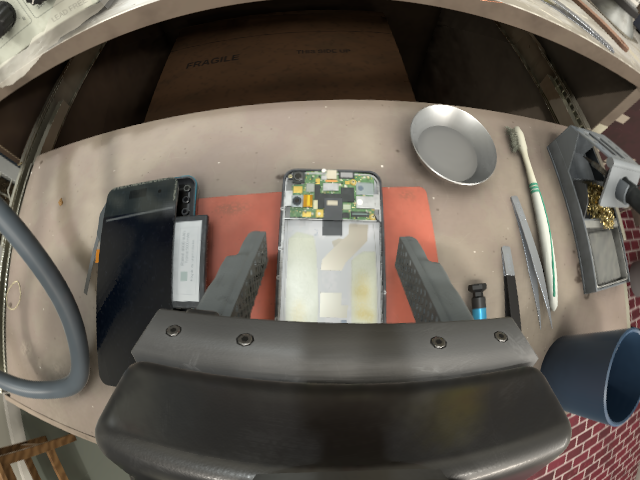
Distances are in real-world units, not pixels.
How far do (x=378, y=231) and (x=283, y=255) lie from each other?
6.8 centimetres

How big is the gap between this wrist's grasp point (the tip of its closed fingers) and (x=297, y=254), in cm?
3.9

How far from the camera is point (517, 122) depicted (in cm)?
24.0

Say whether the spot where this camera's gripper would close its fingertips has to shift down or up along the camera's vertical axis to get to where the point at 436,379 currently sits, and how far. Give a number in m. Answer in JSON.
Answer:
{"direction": "down", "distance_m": 0.028}

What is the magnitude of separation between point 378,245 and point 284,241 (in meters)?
0.065

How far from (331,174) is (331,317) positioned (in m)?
0.102

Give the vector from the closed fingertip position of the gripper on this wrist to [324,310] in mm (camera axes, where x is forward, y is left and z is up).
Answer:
(21, 4, -41)

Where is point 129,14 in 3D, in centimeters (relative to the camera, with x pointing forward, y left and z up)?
(11.6, 12.3, 14.5)

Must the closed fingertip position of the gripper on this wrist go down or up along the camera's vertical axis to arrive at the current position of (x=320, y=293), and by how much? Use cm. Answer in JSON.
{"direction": "down", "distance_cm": 3.0}

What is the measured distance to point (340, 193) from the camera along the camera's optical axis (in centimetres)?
20.6

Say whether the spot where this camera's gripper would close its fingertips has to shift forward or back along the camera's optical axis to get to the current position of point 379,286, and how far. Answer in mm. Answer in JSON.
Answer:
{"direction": "forward", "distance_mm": 26}

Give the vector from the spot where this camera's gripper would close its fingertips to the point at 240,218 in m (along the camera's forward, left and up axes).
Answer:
(0.042, 0.065, 0.021)

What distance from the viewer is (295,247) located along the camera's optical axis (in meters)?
0.197

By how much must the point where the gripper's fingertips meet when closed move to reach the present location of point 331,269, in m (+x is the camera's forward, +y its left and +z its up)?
(0.029, -0.001, -0.015)

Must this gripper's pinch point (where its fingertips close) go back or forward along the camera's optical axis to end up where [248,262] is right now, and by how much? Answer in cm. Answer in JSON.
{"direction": "back", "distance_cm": 3.5}

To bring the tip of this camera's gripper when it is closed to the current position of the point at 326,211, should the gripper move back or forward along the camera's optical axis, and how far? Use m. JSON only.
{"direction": "forward", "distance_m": 0.037}

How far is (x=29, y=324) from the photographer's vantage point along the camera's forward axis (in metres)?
0.179

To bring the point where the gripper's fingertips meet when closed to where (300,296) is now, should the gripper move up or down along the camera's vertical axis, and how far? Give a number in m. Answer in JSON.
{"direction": "down", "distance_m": 0.032}

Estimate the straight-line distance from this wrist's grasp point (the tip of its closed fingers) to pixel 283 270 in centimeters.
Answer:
4.5

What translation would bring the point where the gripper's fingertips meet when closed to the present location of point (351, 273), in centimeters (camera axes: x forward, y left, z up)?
(2.8, -1.4, -1.7)
